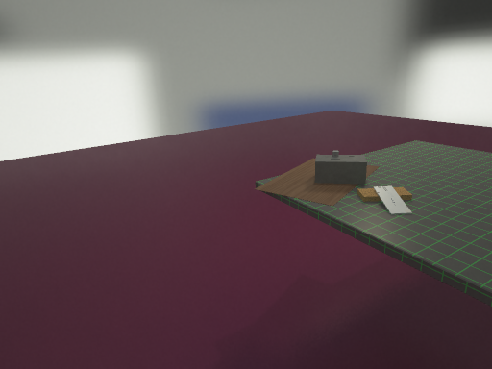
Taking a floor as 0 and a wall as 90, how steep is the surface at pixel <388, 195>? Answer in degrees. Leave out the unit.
9
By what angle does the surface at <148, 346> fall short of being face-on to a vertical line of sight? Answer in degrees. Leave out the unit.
0
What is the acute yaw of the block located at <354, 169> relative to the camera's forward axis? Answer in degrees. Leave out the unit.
75
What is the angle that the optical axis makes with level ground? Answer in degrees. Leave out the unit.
20
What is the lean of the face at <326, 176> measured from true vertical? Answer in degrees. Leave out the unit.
0
